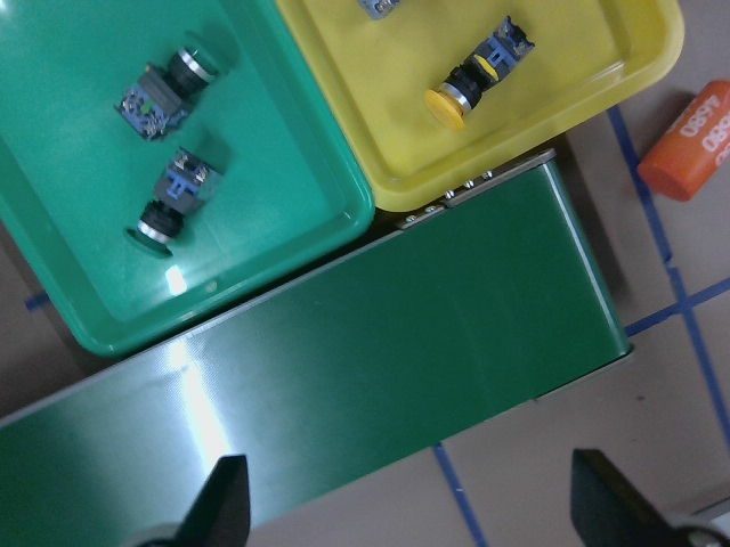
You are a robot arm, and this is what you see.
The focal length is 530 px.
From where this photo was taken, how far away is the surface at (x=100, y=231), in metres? Its depth is about 0.414 m.
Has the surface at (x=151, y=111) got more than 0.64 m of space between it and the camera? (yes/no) No
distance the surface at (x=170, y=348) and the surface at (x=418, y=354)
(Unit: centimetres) Estimated: 17.2 cm.
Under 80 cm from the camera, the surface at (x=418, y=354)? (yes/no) Yes
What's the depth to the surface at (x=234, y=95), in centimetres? 39.8 cm from the camera.
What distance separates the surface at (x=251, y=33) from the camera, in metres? Maybe 0.388 m.
